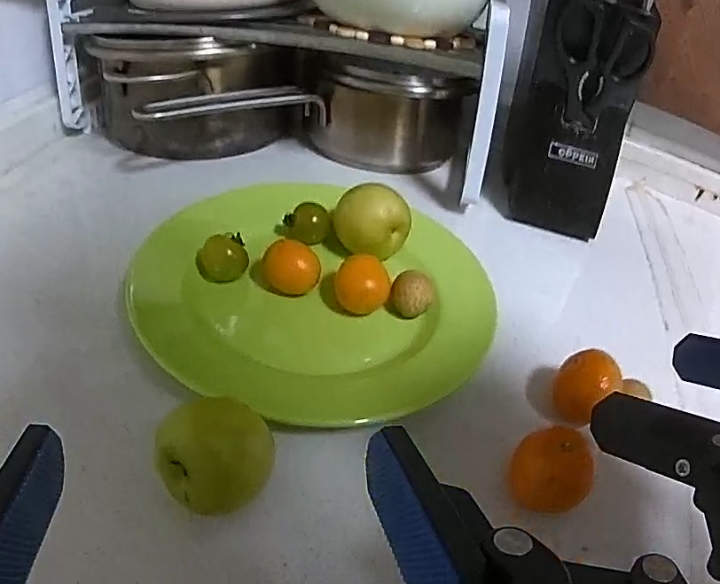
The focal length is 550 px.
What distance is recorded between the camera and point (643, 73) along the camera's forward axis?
0.34m

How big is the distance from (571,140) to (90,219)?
0.38 m

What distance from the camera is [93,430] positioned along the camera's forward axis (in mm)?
236

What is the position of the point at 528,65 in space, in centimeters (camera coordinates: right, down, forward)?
(15.1, -18.5, 41.8)

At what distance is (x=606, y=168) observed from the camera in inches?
16.13

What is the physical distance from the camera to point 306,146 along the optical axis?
1.699ft

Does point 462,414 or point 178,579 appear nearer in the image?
point 178,579

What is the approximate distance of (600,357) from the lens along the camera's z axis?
277 millimetres

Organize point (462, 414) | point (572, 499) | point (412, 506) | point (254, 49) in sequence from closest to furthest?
1. point (412, 506)
2. point (572, 499)
3. point (462, 414)
4. point (254, 49)

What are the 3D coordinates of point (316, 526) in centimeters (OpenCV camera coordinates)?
(-1.4, 10.1, 22.0)

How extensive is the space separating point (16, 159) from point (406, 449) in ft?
1.59

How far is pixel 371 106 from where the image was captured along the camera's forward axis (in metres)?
0.45

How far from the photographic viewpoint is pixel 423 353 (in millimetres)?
297

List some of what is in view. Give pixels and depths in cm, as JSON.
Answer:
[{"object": "black knife block", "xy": [558, 191], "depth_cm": 42.8}, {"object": "small tan fruit", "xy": [412, 292], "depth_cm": 31.7}, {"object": "pot rack", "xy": [265, 30], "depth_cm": 38.4}, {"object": "loose green apple", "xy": [215, 455], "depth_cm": 19.4}, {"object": "green plate", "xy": [452, 348], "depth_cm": 29.9}]

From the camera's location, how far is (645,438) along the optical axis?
0.14m

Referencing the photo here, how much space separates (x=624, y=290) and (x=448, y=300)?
6.71 inches

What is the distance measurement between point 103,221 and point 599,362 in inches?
13.82

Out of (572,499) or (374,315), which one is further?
(374,315)
